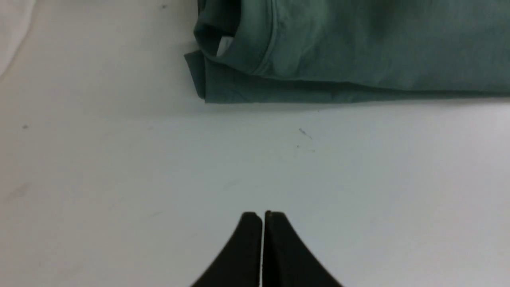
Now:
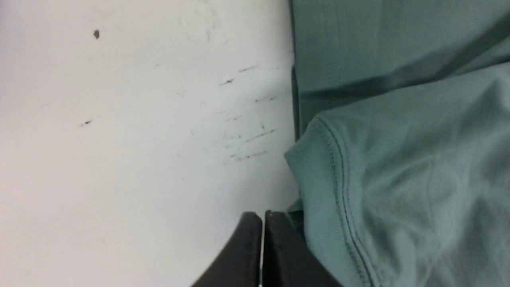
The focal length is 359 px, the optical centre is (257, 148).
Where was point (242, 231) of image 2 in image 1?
on the gripper
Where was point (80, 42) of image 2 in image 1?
out of view
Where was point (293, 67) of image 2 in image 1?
out of view
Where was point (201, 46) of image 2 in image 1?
out of view
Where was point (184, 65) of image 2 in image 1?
out of view
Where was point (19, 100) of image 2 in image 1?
out of view
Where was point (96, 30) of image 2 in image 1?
out of view
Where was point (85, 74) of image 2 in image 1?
out of view
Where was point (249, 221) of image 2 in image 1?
on the gripper
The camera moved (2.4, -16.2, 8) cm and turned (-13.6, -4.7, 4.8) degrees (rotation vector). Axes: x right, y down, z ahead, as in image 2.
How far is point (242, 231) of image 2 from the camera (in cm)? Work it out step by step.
In image 1: it moves with the camera, so can't triangulate
Depth by eye ≈ 9.9 cm
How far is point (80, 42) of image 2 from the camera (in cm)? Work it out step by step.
In image 1: out of view, so can't triangulate
Depth by eye ≈ 19.0 cm
